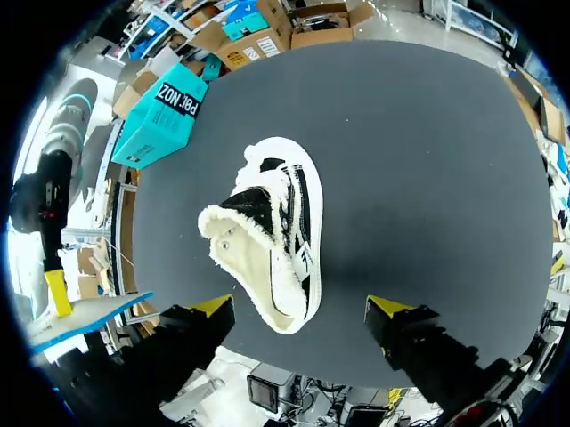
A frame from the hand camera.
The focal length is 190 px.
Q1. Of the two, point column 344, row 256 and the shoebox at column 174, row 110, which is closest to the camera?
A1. point column 344, row 256

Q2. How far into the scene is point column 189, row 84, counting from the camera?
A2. approximately 32.9 cm

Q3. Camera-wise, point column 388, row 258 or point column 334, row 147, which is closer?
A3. point column 388, row 258

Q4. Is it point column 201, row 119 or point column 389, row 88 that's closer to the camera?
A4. point column 389, row 88

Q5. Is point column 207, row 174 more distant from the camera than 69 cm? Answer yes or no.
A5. no

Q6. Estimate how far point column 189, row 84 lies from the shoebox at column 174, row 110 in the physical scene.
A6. approximately 10.2 cm

